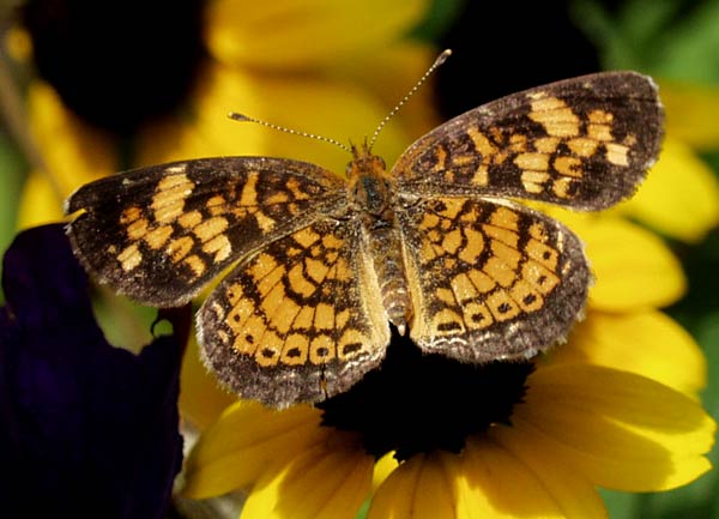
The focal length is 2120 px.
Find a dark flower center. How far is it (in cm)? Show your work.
Location: (426, 400)
Edge pixels: (322, 417), (524, 386)
Apparent span = sqrt((524 - 322)**2 + (417 - 386)**2) = 204 px
Physical span ~ 1.2 cm
Distance = focal length * physical span / apparent span = 2120 * 1.2 / 204 = 12.5 cm
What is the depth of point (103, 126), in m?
0.165
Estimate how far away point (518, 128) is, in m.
0.121
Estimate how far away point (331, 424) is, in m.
0.126
